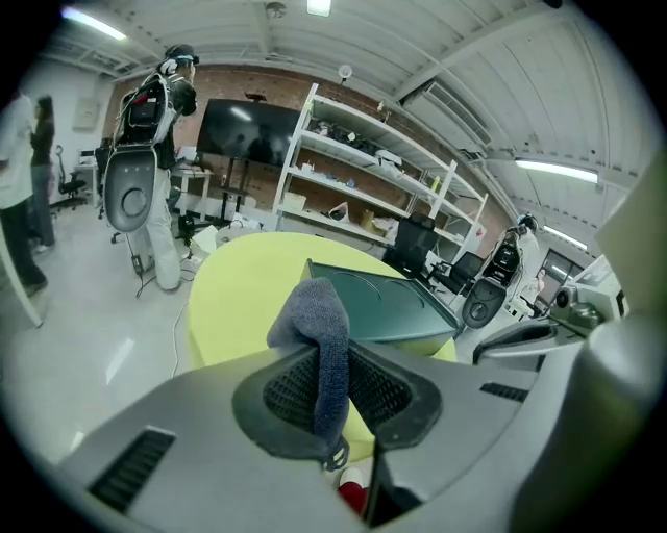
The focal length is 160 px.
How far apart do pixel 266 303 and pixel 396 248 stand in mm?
1918

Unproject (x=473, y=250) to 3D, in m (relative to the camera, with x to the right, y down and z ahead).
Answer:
(2.840, -0.246, 2.541)

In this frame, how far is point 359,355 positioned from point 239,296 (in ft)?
0.74

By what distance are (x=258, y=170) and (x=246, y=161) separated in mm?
346

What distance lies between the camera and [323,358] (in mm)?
88

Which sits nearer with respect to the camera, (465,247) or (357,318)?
(357,318)

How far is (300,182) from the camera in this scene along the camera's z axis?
222.7 cm

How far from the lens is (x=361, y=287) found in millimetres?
239

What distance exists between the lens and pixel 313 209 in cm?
243.9

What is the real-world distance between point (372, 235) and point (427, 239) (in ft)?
2.40

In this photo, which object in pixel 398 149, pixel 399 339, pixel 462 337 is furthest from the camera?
pixel 398 149

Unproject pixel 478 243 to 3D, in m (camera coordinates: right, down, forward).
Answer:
(2.938, -0.392, 2.479)

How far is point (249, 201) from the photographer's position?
223.8 cm

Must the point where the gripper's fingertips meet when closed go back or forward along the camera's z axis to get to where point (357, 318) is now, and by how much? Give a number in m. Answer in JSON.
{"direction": "forward", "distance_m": 0.071}

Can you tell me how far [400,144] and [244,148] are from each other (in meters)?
2.00

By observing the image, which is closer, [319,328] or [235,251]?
[319,328]

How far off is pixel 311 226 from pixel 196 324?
248.9 cm

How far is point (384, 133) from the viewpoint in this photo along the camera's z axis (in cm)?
163.3

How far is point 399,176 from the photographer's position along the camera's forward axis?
169.6 centimetres

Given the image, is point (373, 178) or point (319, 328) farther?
point (373, 178)

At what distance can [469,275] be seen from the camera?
202.6cm

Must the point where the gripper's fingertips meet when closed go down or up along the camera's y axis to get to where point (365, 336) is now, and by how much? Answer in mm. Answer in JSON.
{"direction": "down", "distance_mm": 25}

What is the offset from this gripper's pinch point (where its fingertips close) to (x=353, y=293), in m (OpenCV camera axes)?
(0.024, -0.010, 0.112)

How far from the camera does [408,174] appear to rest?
92.86 inches

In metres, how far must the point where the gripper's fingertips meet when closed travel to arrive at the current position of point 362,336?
0.06

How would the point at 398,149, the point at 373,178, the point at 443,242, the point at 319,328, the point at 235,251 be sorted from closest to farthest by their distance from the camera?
the point at 319,328 < the point at 235,251 < the point at 398,149 < the point at 373,178 < the point at 443,242

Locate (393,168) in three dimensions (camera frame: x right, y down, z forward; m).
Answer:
(0.739, -1.134, 1.660)
